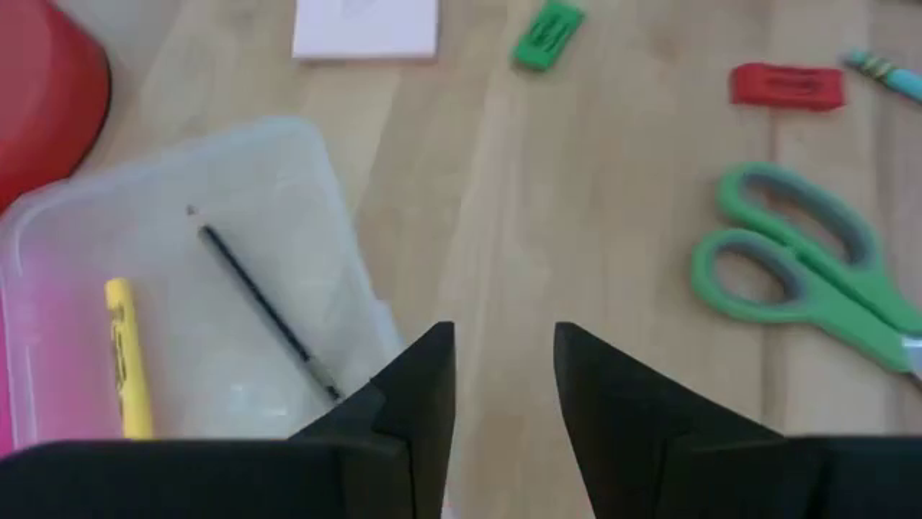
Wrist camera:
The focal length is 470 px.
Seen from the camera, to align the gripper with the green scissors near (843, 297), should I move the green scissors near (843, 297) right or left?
left
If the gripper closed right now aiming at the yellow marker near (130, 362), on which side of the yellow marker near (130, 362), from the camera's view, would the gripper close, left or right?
right
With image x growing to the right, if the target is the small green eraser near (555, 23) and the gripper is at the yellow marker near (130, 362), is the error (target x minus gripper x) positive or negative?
positive
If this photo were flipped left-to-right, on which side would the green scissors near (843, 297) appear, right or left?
left
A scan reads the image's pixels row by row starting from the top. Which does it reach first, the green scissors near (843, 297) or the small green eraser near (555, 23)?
the small green eraser
